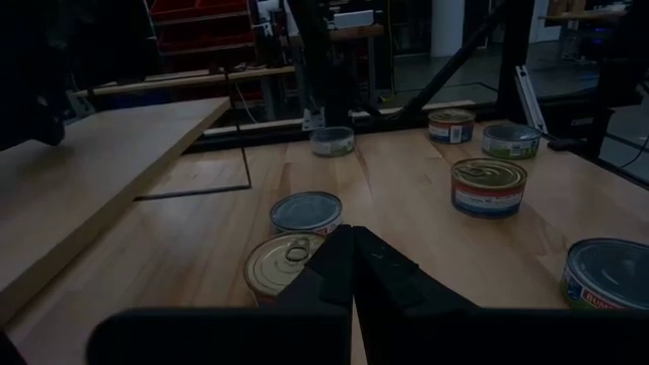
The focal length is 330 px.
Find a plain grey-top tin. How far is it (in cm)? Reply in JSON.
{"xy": [307, 211], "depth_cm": 38.4}
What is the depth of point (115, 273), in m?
0.37
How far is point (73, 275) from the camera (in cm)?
37.4
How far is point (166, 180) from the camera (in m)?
0.59
